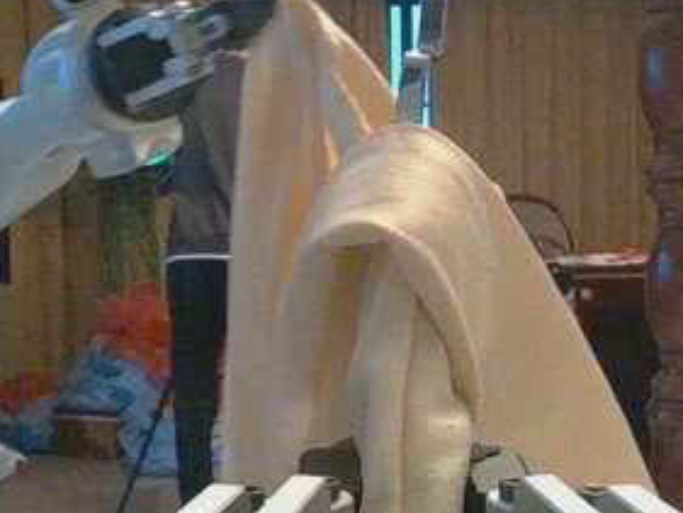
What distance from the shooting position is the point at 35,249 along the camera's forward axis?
15.890ft

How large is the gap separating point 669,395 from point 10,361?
14.216ft

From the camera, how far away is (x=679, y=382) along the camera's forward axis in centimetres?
98.9

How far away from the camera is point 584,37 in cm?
529.5

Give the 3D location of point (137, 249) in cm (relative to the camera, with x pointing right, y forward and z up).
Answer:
(-103.7, 486.1, 3.8)

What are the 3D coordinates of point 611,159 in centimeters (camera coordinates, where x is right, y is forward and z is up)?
(152.8, 534.6, 55.1)

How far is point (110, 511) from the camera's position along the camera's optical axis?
3243mm

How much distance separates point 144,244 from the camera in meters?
4.862

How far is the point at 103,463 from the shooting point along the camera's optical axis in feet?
12.524

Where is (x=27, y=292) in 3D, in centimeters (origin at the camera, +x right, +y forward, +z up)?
(-158.9, 484.3, -18.4)

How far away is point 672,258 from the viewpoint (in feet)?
3.302

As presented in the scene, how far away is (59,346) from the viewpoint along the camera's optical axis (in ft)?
15.940

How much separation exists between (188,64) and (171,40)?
0.051 ft

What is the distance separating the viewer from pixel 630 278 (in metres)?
3.326
